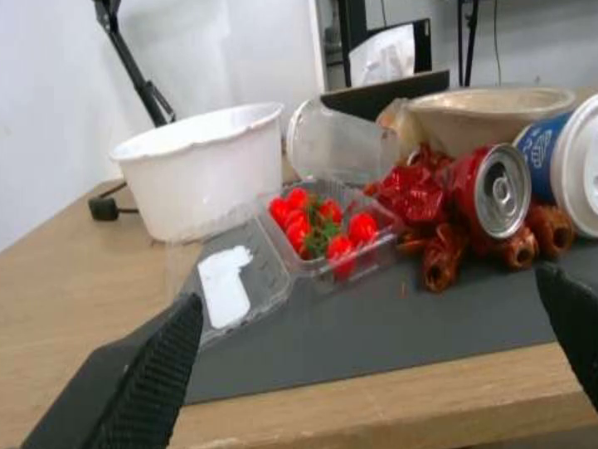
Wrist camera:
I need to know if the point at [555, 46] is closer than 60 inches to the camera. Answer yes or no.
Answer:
No
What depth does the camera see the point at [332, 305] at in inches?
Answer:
The camera is 12.3 inches from the point at [332, 305].
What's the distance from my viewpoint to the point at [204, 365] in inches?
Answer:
The depth is 11.1 inches.
